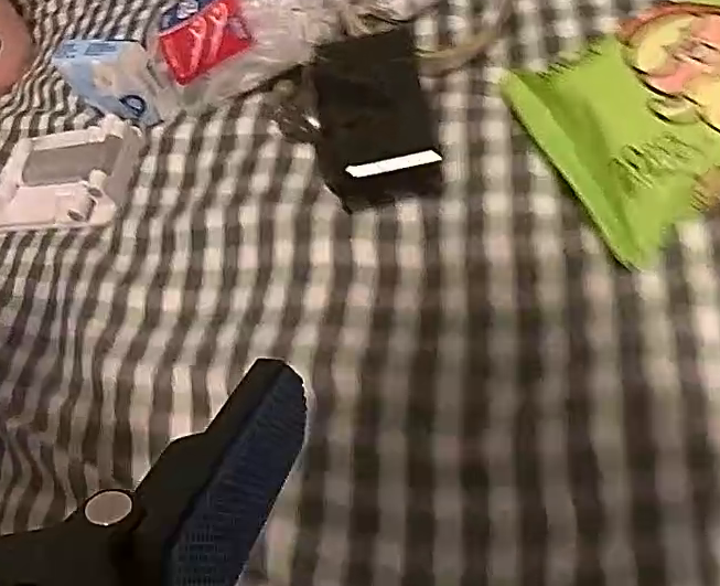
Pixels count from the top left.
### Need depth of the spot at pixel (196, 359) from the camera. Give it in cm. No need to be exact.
28

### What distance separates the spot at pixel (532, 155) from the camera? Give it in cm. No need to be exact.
27

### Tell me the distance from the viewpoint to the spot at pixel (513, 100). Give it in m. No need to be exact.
0.27

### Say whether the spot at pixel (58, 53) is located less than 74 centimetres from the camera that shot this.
Yes

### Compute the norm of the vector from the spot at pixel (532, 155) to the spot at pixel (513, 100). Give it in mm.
25

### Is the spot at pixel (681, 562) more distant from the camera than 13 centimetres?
Yes

